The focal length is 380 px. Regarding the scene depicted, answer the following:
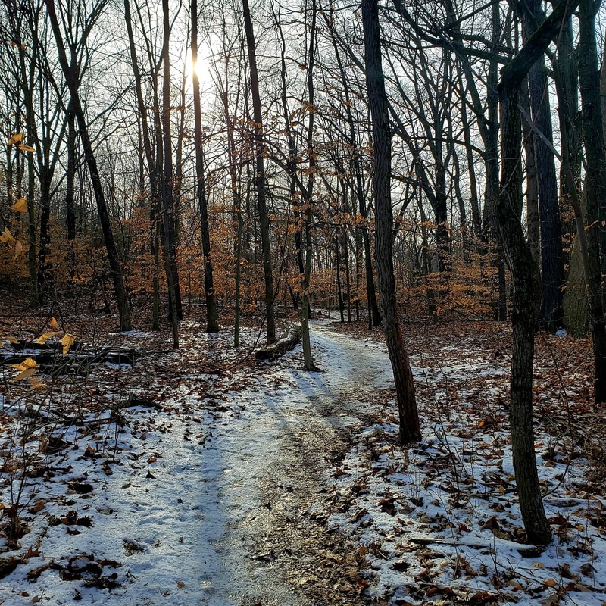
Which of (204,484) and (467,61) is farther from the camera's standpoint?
(204,484)

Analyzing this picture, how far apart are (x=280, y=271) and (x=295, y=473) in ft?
9.24

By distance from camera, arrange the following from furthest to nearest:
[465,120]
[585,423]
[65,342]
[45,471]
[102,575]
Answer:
[465,120]
[585,423]
[45,471]
[102,575]
[65,342]

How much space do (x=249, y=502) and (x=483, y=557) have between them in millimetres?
2444

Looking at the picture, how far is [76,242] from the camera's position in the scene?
1823 cm

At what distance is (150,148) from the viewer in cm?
1614

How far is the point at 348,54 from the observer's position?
513cm

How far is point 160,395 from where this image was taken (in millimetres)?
7301

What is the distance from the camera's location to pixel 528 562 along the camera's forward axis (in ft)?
9.35

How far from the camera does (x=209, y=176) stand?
172 inches

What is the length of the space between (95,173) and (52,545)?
11.9 meters

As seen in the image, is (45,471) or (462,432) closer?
(45,471)

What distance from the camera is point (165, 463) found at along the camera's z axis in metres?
4.95

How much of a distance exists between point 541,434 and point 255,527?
374 cm

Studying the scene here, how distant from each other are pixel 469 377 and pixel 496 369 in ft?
2.82

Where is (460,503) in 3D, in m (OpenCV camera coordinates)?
(1.52, 1.93, 3.71)

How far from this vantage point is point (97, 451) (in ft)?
15.4

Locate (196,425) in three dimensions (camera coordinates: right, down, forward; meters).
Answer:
(-1.73, 1.99, 6.25)

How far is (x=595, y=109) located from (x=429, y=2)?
3283mm

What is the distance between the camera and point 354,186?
20.9 metres

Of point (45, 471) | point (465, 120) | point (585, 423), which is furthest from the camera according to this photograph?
point (465, 120)

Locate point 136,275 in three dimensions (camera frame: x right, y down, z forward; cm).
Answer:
(-819, -136, 1895)

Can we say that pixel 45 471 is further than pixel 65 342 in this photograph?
Yes
